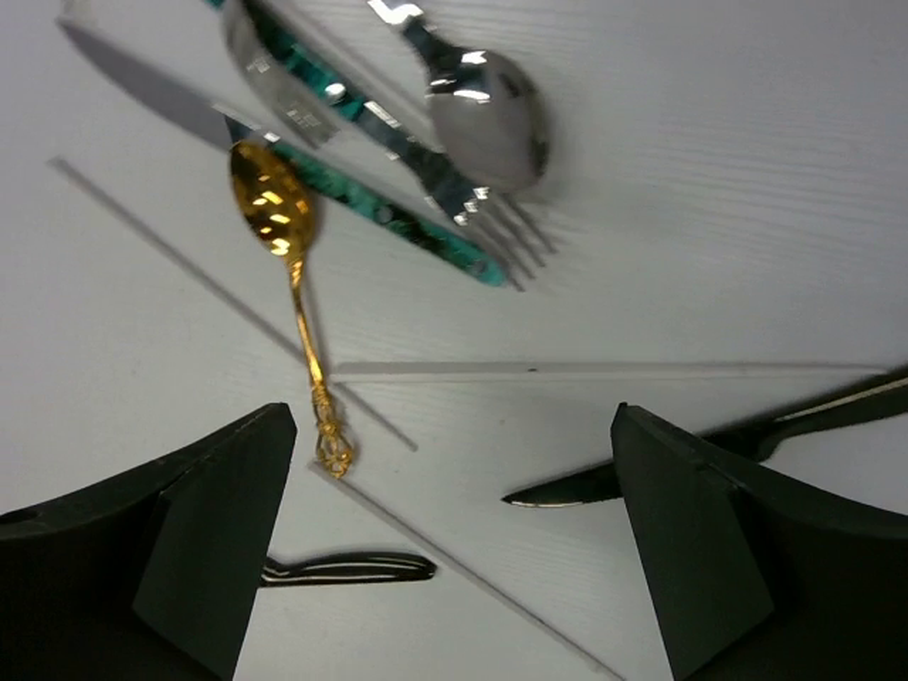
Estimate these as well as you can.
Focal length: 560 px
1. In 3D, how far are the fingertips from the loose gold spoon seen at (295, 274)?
~14.1 cm
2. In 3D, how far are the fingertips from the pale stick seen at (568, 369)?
~11.0 cm
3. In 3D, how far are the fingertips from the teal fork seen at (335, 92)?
~14.9 cm
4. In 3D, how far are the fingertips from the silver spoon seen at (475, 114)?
~11.5 cm
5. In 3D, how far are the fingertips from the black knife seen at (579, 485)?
~13.4 cm
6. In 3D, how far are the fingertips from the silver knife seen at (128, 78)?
~22.9 cm
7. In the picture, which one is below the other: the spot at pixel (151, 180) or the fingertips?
the fingertips
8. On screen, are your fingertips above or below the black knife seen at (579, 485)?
above
